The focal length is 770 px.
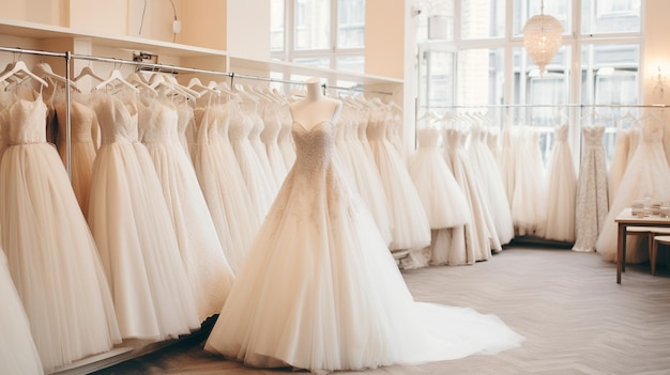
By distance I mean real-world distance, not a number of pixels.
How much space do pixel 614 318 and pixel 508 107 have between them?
14.6 feet

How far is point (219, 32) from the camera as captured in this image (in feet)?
22.1

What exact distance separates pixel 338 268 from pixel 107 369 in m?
1.35

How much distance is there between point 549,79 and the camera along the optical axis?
31.8 ft

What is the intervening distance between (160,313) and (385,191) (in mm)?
3492

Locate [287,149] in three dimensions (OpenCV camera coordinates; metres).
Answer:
(-0.36, -0.29, 5.80)

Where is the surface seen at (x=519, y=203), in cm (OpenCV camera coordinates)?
(220, 19, 921)

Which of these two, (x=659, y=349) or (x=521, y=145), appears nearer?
(x=659, y=349)

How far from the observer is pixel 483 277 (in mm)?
7141

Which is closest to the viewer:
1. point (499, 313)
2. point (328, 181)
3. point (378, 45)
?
point (328, 181)

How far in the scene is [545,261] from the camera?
8.08 meters

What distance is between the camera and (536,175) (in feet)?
30.3

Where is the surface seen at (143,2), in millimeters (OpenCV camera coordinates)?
(-1725, -1671, 6992)

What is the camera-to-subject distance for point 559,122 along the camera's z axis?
968 centimetres

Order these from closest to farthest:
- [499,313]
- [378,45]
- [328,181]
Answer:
[328,181], [499,313], [378,45]

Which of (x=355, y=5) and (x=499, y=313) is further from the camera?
(x=355, y=5)

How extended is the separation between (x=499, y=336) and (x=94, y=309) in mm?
2529

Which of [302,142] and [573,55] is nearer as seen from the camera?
[302,142]

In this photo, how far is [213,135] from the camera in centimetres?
496

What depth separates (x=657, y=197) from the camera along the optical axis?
7.89 meters

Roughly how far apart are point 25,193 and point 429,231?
177 inches

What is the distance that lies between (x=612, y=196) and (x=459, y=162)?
6.04 ft

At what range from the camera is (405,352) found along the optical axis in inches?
169
